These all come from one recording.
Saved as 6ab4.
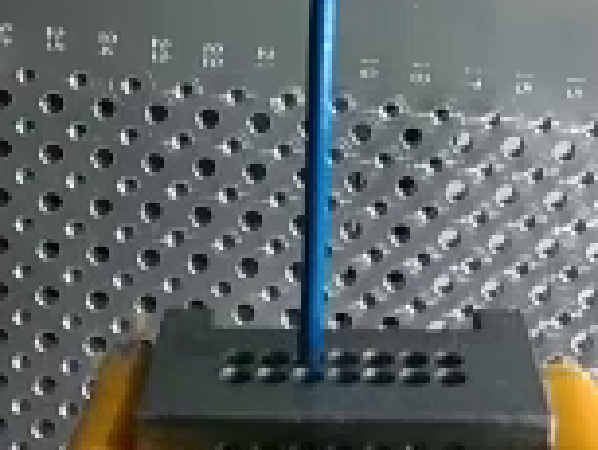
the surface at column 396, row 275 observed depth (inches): 18.9
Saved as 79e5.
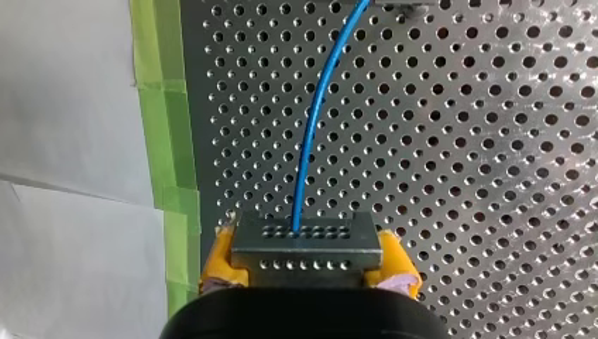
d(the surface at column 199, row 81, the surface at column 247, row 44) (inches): 2.2
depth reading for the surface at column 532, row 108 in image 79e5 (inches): 12.2
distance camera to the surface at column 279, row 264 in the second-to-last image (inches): 18.7
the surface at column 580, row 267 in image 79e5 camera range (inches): 13.1
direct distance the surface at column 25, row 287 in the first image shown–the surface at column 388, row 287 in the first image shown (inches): 5.8
